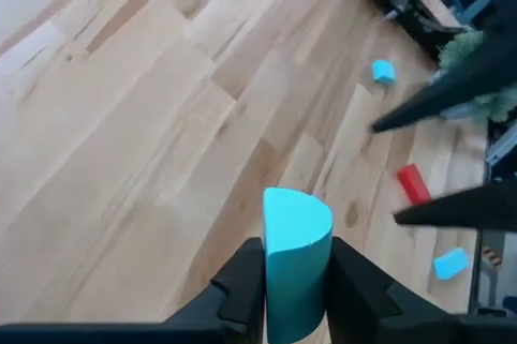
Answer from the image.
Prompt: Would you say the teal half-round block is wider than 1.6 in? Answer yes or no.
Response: no

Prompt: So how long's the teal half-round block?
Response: about 1.8 in

